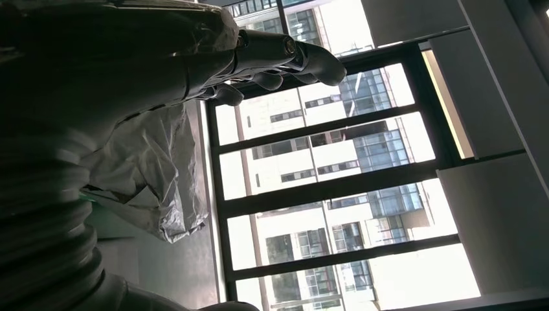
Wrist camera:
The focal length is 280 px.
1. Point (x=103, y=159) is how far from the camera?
210 millimeters.
